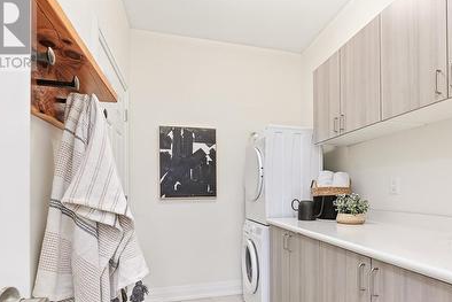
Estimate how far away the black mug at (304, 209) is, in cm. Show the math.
Edges: (291, 206), (315, 206)
Physical span ≈ 18.7 cm
Span in pixels = 315 - 291 = 24 px
Focal length ≈ 280 px
Distance = focal length · physical span / span in pixels = 280 · 18.7 / 24 = 218.2 cm
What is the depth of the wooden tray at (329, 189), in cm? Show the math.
Edges: (310, 188), (351, 188)
Physical span ≈ 32.3 cm
Span in pixels = 351 - 310 = 41 px
Distance = focal length · physical span / span in pixels = 280 · 32.3 / 41 = 220.6 cm
